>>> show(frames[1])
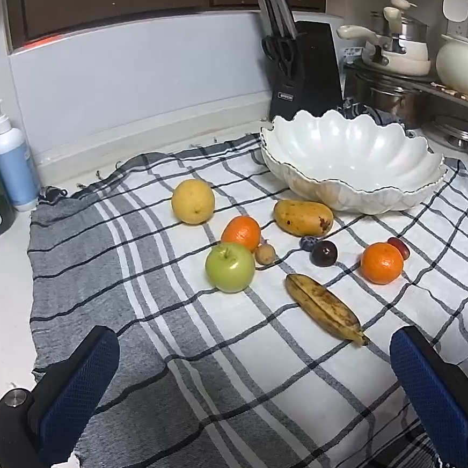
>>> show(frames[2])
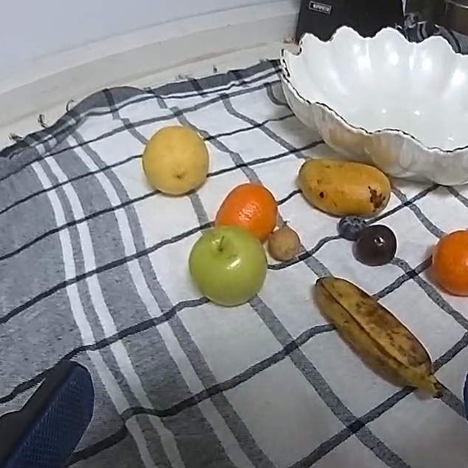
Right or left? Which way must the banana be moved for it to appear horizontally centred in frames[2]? left
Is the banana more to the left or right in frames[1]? right
